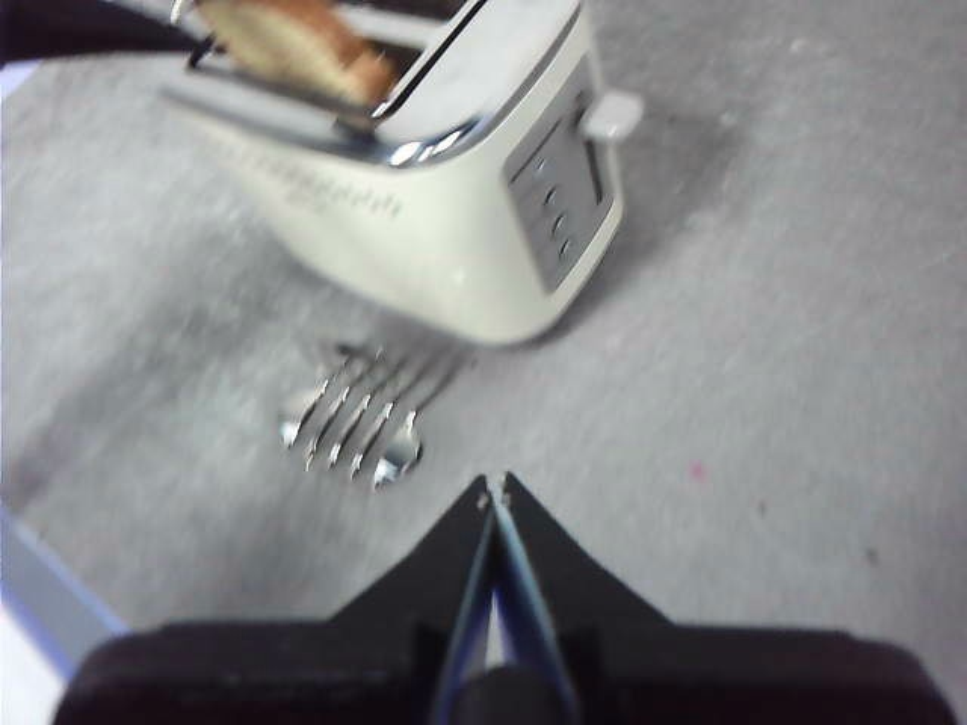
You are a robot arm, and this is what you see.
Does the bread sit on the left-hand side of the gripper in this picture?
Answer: Yes.
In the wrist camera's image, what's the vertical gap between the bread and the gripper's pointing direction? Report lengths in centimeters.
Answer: Up 9.5 centimetres.
